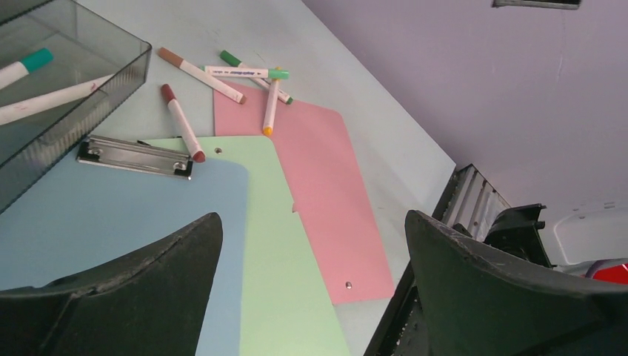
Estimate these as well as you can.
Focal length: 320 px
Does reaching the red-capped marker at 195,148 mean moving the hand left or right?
left
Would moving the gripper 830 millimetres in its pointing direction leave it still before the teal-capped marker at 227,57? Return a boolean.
false
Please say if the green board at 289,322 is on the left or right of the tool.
left
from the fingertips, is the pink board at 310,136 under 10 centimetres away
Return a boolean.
false
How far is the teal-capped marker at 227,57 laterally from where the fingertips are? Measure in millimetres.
left by 124 millimetres
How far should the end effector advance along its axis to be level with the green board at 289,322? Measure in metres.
0.009 metres
